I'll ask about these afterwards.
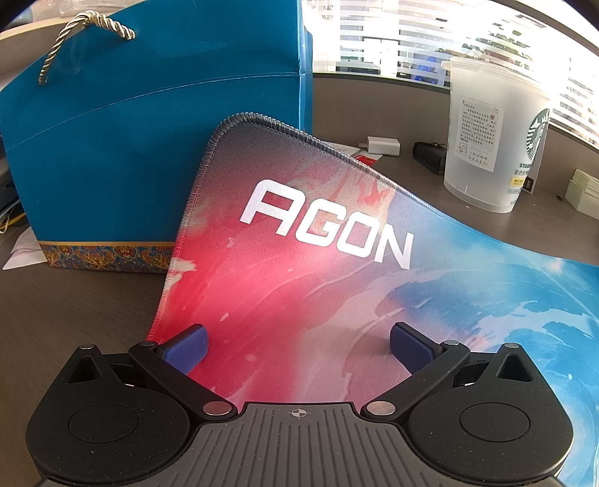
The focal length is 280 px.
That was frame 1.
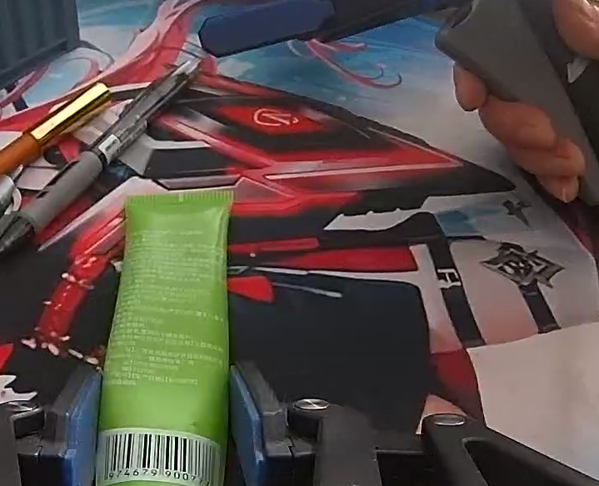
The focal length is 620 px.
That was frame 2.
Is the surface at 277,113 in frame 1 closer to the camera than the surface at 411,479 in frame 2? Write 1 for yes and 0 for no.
0

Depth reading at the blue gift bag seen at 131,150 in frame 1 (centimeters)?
about 13.3 centimetres

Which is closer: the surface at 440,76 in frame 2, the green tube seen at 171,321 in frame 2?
the green tube seen at 171,321 in frame 2

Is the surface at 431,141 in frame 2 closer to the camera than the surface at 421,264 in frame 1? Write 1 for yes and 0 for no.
0

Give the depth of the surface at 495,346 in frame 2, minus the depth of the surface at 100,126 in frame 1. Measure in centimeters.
7.4 centimetres

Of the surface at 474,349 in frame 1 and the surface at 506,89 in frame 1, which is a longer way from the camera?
the surface at 506,89 in frame 1

